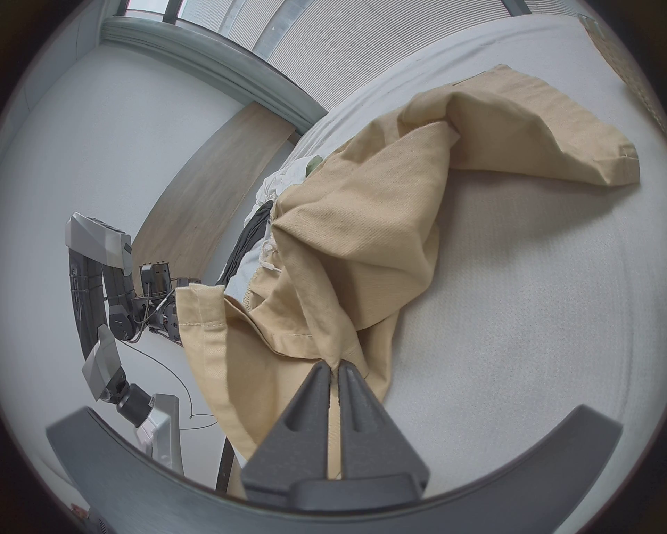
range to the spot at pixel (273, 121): 101.1 cm.
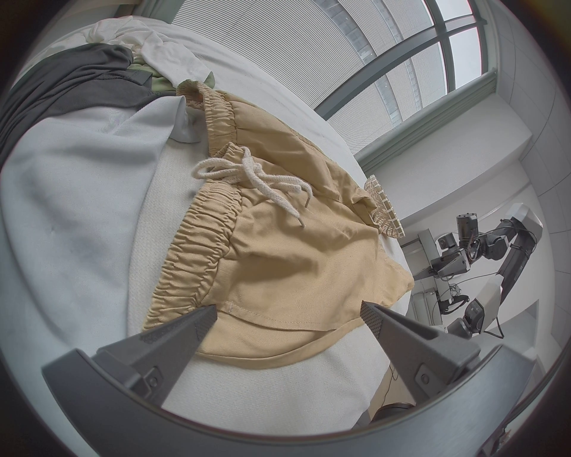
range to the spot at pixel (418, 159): 140.5 cm.
